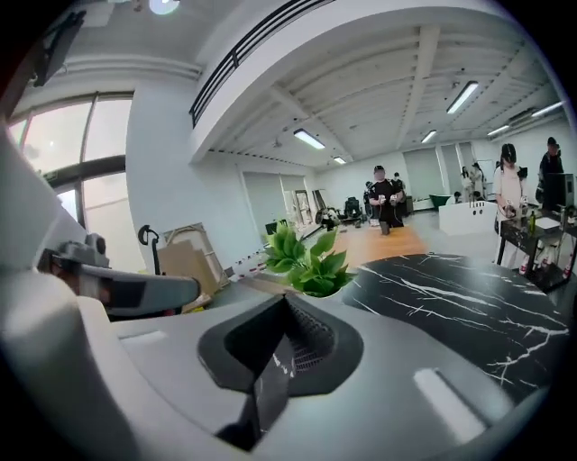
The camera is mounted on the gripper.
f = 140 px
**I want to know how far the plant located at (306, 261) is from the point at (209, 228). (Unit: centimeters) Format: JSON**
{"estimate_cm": 256.1}

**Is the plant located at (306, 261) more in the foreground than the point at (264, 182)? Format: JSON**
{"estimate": true}

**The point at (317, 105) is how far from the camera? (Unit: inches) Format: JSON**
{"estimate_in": 70.1}

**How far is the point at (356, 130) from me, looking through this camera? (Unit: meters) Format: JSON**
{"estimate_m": 2.808}

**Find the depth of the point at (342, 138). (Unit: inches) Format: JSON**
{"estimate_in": 126.0}

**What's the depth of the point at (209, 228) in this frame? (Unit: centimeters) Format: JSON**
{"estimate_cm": 237.6}

